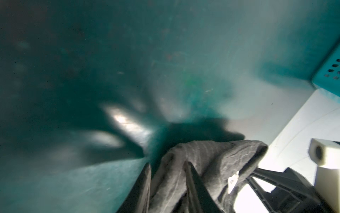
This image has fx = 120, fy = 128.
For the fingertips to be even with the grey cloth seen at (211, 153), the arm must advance one inch.
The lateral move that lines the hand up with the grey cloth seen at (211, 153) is two inches to the right.
